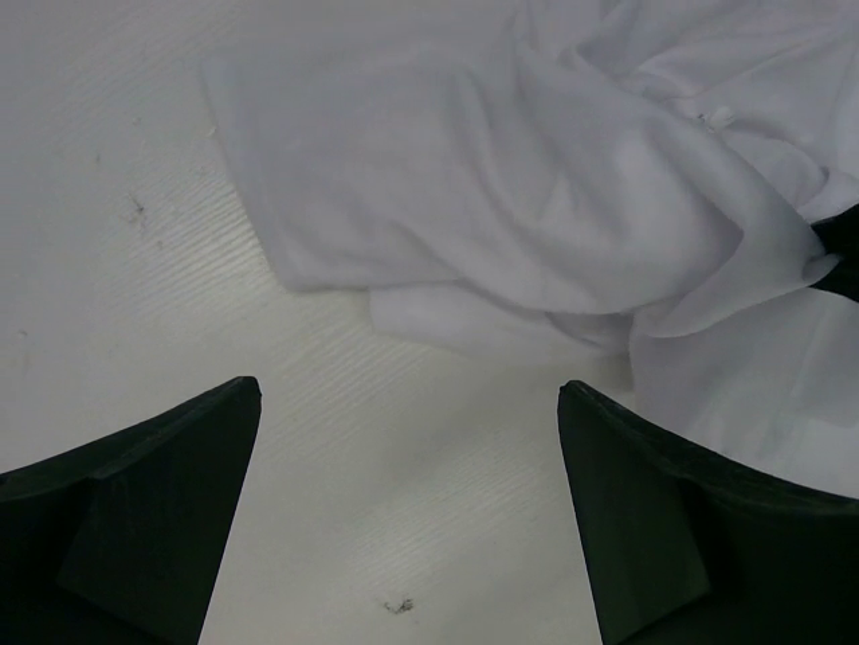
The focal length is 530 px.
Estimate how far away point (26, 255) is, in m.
0.28
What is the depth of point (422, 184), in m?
0.29
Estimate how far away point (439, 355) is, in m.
0.30
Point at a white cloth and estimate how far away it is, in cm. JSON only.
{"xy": [673, 164], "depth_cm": 19.4}
